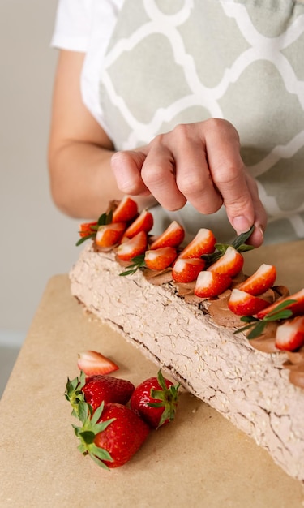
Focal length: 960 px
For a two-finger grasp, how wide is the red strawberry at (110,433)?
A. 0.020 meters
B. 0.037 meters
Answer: B
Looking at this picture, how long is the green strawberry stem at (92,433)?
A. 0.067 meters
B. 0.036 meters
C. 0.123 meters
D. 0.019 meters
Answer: B
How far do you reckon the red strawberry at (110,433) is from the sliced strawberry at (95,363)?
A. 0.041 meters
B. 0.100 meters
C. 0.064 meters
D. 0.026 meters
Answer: B
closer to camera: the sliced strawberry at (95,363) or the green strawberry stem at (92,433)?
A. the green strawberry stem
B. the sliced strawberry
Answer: A
